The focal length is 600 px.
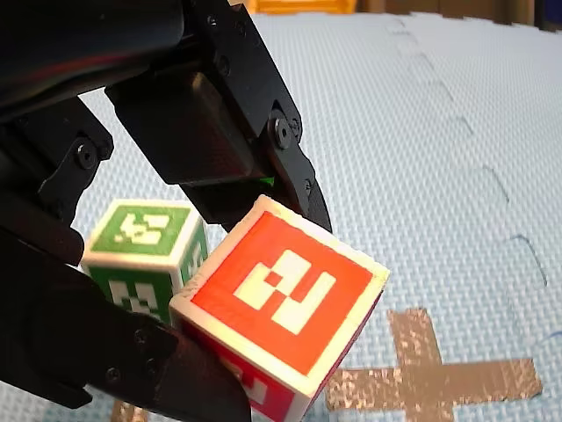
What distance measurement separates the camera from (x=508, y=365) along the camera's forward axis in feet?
0.560

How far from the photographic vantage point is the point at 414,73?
37.4 cm

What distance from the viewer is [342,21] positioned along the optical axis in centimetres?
48.6

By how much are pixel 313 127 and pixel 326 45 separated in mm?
146

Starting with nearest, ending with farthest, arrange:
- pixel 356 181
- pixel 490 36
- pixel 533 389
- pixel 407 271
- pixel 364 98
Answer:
pixel 533 389 → pixel 407 271 → pixel 356 181 → pixel 364 98 → pixel 490 36

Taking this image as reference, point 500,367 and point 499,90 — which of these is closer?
point 500,367

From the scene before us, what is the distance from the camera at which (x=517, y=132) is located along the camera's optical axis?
29.8cm

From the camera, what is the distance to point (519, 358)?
0.566ft

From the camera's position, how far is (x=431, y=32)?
45.1 centimetres

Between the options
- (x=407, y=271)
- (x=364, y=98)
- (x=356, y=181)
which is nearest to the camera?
(x=407, y=271)

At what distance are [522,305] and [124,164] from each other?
208 mm

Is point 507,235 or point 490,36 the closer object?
point 507,235

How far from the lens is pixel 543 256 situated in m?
0.213

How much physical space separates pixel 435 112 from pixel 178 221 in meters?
0.198

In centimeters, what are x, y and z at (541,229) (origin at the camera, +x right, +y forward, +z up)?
(12.6, 22.7, 0.4)

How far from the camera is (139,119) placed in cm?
12.2

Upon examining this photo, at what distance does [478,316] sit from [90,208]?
179 millimetres

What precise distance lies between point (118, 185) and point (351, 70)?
186mm

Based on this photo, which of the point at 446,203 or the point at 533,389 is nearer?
the point at 533,389

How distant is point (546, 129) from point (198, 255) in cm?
22.9

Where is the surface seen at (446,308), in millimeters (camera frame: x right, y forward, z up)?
(69, 196, -24)

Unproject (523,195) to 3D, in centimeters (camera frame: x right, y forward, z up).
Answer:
(12.8, 24.8, 2.0)

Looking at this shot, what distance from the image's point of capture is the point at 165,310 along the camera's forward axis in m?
0.182
